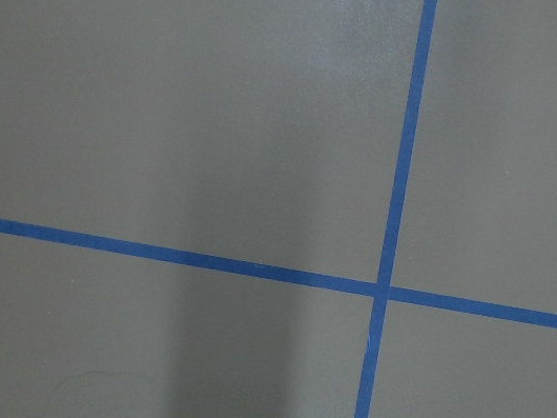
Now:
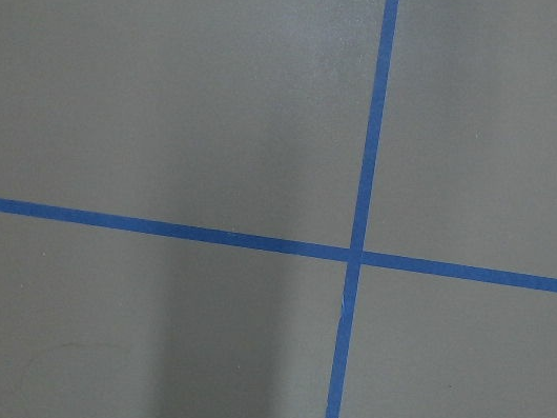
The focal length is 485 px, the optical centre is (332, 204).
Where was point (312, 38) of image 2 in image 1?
[343, 71]
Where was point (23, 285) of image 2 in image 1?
[51, 312]
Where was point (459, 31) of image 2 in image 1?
[492, 66]
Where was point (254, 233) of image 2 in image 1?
[281, 265]
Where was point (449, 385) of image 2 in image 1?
out of view
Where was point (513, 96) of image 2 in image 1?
[545, 133]
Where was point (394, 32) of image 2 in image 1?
[426, 66]
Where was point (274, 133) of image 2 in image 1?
[304, 165]
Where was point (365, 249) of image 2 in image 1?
[392, 284]
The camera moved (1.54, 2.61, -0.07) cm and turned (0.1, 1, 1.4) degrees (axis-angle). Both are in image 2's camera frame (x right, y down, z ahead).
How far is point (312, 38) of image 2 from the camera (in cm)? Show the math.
Same point in image 1: (343, 71)
Lens distortion: small
With the camera's turn undone = (343, 71) rotated by (-0.1, -1, -1.4) degrees = (331, 72)
Parallax in y = 72 - 38 = 34 px
Pixels from centre = 72 - 204 = -132 px
Depth = (focal length · move down - pixels from centre · move ahead) / parallax = (485 · 2.61 - (-132) · (-0.07)) / 34 = (1265.85 - 9.24) / 34 = 1256.61 / 34 = 37.0 cm
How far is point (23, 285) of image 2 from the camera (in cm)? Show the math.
Same point in image 1: (51, 312)
Lens distortion: small
With the camera's turn undone = (51, 312) rotated by (-0.1, -1, -1.4) degrees = (42, 321)
Parallax in y = 321 - 285 = 36 px
Pixels from centre = 321 - 204 = 117 px
Depth = (focal length · move down - pixels from centre · move ahead) / parallax = (485 · 2.61 - 117 · (-0.07)) / 36 = (1265.85 - (-8.19)) / 36 = 1274.04 / 36 = 35.4 cm
